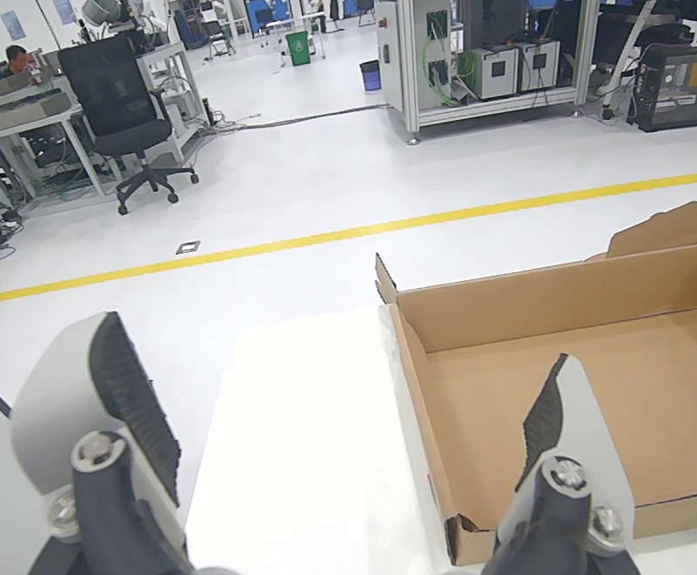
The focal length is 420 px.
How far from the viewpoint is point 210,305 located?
1.794m

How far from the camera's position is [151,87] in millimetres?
2942

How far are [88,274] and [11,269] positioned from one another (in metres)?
0.673

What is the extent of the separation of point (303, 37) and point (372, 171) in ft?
15.303

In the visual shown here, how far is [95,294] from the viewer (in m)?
2.016

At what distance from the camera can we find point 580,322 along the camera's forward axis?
1.373 ft

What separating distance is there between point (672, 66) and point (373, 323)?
10.075 ft

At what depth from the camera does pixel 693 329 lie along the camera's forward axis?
393 millimetres

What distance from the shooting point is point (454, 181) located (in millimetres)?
2437

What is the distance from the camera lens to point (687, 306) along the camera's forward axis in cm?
41.4

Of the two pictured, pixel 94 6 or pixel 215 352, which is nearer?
pixel 215 352

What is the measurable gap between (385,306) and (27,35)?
17.532ft

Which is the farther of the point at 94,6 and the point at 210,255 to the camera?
the point at 94,6

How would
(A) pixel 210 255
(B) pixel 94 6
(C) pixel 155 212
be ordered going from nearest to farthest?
(A) pixel 210 255
(C) pixel 155 212
(B) pixel 94 6

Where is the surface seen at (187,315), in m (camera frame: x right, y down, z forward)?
(-0.688, 0.119, 1.766)

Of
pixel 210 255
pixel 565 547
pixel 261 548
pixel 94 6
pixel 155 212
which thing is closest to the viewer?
pixel 565 547

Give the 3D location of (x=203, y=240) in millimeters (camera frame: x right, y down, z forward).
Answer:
(-805, -262, 2337)

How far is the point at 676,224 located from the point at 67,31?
500.1cm

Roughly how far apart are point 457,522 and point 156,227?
271.4cm

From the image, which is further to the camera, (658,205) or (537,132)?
(537,132)

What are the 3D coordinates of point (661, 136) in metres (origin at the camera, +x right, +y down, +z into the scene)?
(1.844, -0.889, 2.539)

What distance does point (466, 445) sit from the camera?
12.79 inches

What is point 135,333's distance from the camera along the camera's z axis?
1717mm
